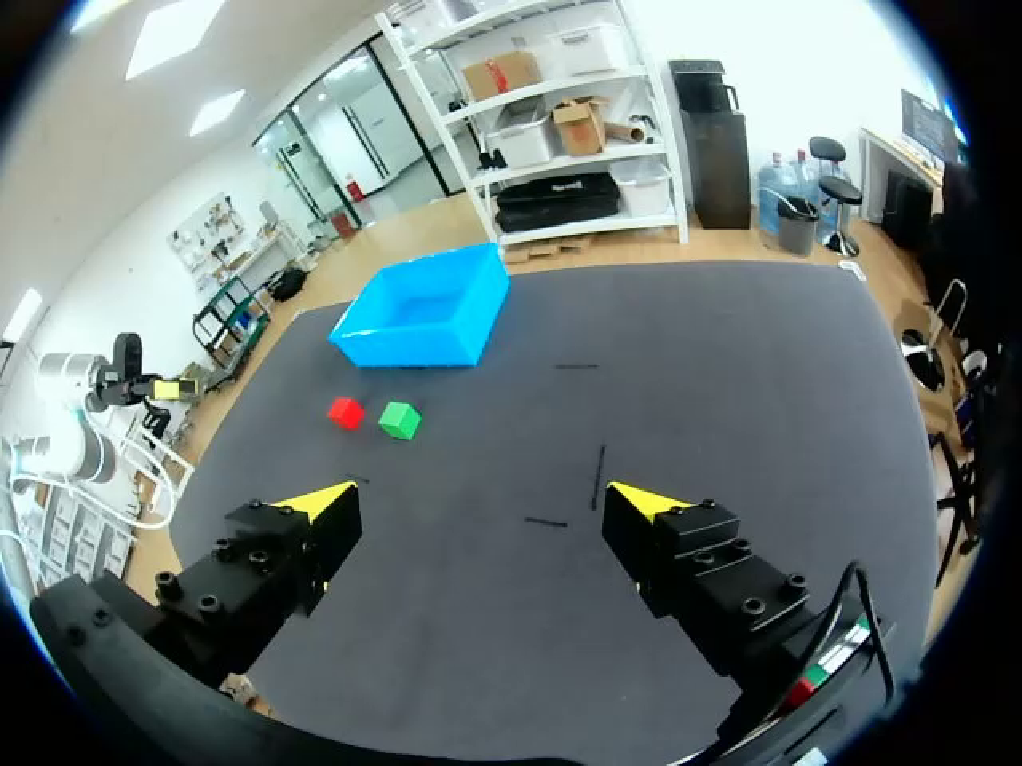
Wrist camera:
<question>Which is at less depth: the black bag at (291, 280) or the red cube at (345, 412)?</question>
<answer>the red cube</answer>
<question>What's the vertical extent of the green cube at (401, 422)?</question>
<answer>around 27 mm</answer>
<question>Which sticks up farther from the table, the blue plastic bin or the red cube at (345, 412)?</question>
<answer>the blue plastic bin</answer>
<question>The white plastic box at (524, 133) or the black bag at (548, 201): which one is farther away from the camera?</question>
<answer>the black bag</answer>
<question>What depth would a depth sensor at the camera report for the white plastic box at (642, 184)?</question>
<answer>around 1385 mm</answer>
